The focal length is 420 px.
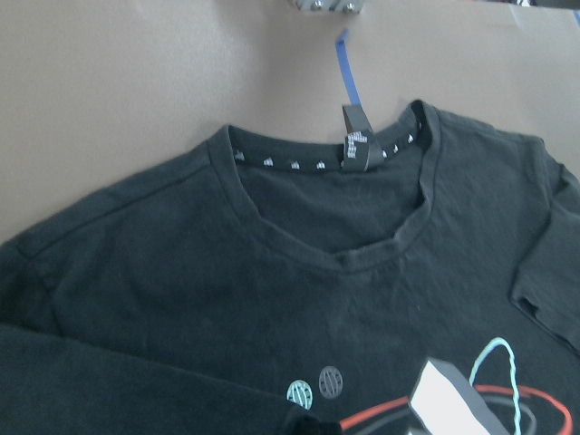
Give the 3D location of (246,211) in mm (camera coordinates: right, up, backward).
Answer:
(-29, 5, -275)

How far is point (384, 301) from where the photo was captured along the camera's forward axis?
30.2cm

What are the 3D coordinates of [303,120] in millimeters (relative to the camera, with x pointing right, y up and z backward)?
(10, 76, -324)

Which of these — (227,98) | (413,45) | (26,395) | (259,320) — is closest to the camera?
(26,395)

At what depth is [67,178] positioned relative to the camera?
0.806 ft

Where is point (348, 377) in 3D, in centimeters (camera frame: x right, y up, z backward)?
(3.8, -10.3, -27.5)

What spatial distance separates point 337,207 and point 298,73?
11.4 centimetres

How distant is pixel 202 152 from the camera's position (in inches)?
10.73

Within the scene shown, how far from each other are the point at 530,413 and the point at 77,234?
0.350 m

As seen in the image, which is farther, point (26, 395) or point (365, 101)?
point (365, 101)

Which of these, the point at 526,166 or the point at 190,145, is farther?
the point at 526,166

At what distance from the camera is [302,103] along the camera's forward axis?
12.92 inches

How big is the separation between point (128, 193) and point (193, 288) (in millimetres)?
68

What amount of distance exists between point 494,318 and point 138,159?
0.970 ft

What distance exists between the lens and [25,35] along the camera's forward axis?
0.258m

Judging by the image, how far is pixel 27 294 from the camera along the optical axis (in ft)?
0.698

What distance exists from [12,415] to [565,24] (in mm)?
666

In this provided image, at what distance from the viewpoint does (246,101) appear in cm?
30.9

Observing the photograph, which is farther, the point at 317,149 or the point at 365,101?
the point at 365,101

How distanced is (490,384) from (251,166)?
0.802 feet

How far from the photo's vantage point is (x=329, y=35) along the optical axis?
1.174 ft

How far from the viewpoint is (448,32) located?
424 mm

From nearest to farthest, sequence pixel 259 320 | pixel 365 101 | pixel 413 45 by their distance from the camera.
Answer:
pixel 259 320
pixel 365 101
pixel 413 45
